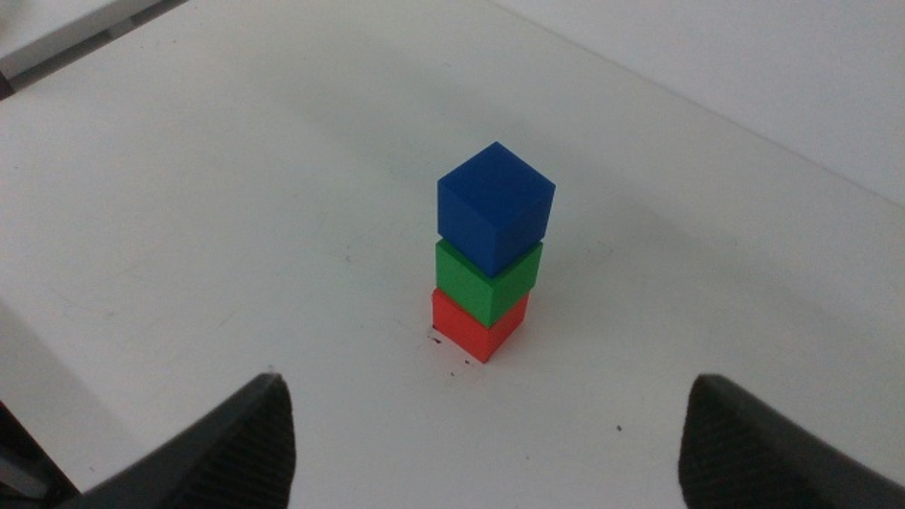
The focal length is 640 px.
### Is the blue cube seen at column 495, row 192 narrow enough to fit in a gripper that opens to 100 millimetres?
Yes

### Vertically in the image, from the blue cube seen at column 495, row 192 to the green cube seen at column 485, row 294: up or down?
Down

